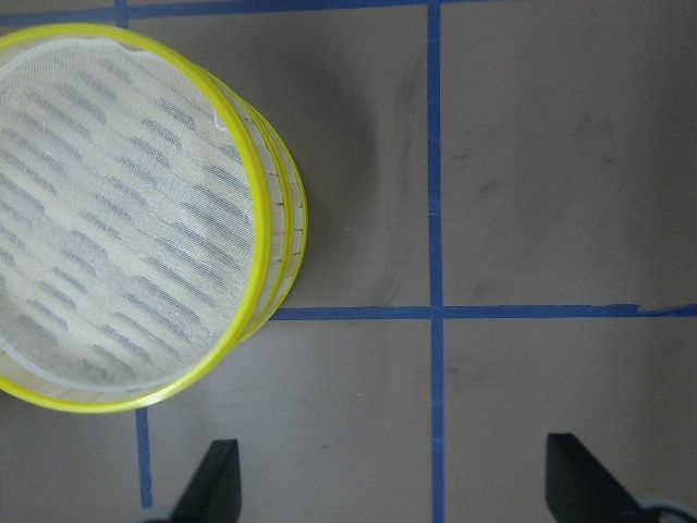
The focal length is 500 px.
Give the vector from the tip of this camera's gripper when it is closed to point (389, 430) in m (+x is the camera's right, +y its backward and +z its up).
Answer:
(0.017, -0.251, -0.081)

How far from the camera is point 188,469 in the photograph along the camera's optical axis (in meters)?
0.424

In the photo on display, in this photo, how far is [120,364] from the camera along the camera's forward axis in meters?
0.326

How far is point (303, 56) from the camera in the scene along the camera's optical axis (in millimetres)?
386

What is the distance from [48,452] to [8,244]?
0.693 feet

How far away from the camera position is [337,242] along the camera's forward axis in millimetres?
398

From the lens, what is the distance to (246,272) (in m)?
0.311

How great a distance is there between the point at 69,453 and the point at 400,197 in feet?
1.166

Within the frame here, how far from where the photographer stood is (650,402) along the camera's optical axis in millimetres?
395

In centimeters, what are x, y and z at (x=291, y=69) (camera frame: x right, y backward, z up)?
(-4.9, -38.8, 14.6)

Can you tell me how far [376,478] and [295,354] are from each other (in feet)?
0.403

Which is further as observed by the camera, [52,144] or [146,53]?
[52,144]

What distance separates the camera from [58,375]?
1.075 ft

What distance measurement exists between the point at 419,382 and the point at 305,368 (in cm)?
9.3

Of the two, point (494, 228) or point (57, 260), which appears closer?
point (57, 260)

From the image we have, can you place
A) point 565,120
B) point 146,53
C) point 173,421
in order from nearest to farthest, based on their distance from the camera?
point 146,53 → point 565,120 → point 173,421

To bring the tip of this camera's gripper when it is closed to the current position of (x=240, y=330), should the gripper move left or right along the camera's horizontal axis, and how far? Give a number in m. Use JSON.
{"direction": "left", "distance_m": 0.075}

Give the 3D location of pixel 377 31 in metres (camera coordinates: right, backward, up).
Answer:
(0.017, -0.381, 0.172)

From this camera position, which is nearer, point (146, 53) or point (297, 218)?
point (146, 53)

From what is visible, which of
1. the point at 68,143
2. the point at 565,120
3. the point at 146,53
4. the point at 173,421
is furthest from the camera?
the point at 173,421

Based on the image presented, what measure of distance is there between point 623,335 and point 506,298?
95 millimetres

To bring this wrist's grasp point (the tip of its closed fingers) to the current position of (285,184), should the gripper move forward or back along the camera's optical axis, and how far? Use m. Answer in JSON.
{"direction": "forward", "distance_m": 0.165}

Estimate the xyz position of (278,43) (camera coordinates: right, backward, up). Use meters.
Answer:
(-0.059, -0.386, 0.165)

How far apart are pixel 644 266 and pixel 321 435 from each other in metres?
0.287

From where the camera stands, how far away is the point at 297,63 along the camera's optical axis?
38.7 cm

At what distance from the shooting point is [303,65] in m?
0.387

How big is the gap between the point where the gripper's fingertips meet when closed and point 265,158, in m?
0.187
